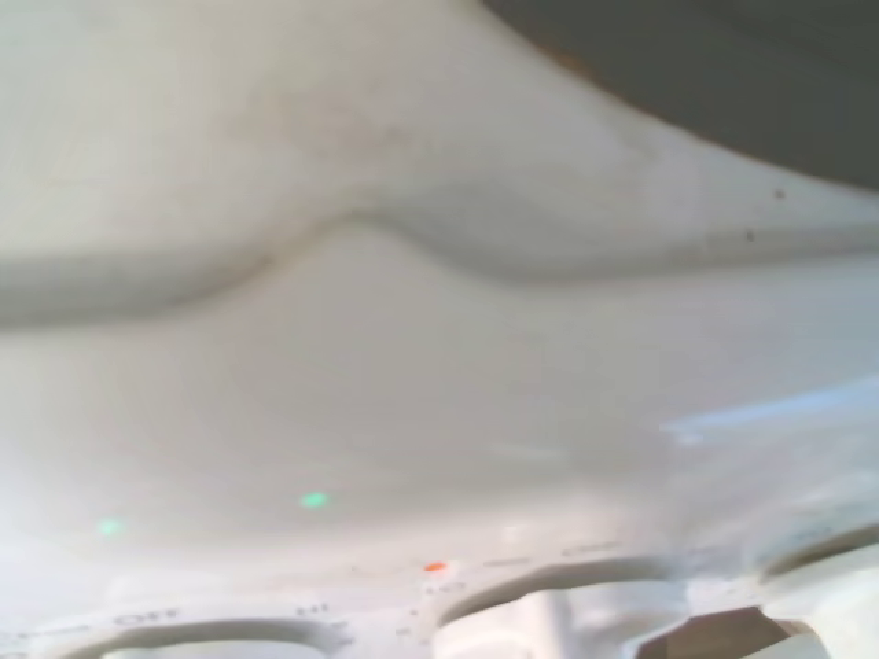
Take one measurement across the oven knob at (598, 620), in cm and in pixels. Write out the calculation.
Real size ≈ 4.3 cm
Opposite edges: (453, 620), (684, 620)
Size in the image = 684 − 453 = 231 px
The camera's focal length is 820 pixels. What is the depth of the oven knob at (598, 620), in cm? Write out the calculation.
Distance = focal length × real size / size in the image = 820 × 4.3 / 231 = 15.3 cm
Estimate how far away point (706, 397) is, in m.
0.112
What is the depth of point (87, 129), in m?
0.105
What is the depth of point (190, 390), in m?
0.097
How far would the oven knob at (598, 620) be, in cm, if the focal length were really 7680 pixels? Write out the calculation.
Distance = focal length × real size / size in the image = 7680 × 4.3 / 231 = 143.0 cm
